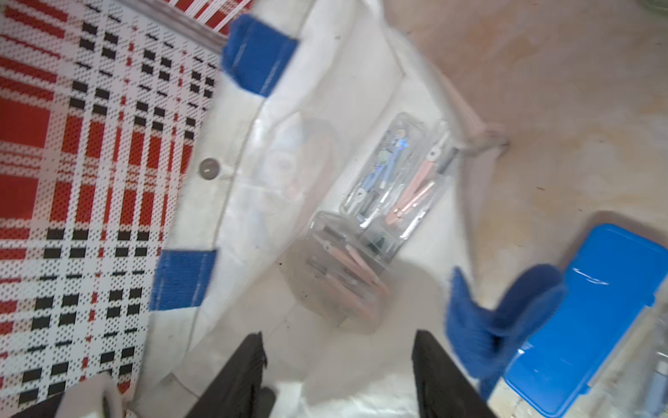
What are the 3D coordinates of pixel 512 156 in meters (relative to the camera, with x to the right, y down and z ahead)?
(0.183, -0.050, 0.292)

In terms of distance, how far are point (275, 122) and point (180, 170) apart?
1.900 feet

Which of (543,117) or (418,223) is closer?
(543,117)

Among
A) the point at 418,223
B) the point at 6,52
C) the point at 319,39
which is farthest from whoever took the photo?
the point at 6,52

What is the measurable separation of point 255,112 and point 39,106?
0.558 meters

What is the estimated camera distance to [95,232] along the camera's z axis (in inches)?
21.56

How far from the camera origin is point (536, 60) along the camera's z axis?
11.30 inches

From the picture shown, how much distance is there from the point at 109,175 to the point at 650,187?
779 millimetres

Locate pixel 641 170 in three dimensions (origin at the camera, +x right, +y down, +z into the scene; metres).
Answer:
(0.251, -0.030, 0.235)

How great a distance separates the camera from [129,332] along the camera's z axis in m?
0.602

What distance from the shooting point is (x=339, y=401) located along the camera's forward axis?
0.729 feet

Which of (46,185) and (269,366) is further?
(46,185)

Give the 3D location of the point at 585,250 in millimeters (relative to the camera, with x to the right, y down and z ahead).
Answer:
(212, 32, 246)

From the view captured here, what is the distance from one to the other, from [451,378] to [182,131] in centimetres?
73.9

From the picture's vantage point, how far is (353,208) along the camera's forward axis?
1.266 ft

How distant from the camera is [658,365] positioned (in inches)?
8.78

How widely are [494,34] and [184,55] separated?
66.3 cm

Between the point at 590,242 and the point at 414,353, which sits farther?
the point at 590,242

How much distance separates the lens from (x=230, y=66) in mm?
156

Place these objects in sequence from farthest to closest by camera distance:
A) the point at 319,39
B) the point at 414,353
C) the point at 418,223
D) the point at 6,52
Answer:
1. the point at 6,52
2. the point at 418,223
3. the point at 319,39
4. the point at 414,353

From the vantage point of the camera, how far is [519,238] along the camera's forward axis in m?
0.284

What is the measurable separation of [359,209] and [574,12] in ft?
0.949

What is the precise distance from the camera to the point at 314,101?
0.203m
